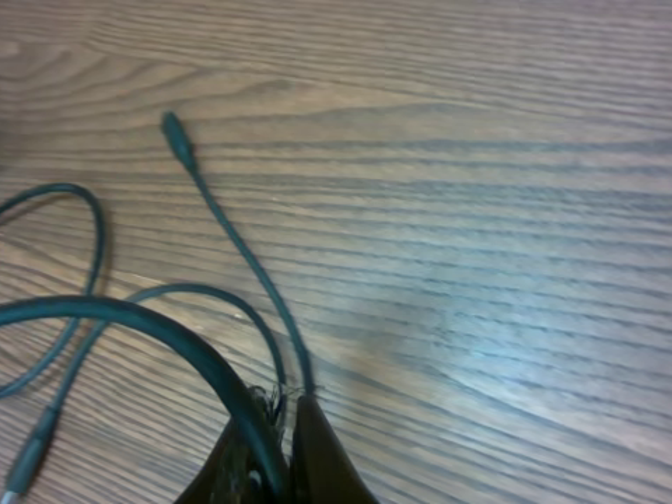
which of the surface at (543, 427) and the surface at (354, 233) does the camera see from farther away surface at (354, 233)
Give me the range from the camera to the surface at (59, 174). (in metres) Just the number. 0.242
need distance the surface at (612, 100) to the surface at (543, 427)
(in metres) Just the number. 0.143
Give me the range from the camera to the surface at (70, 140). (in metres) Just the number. 0.246
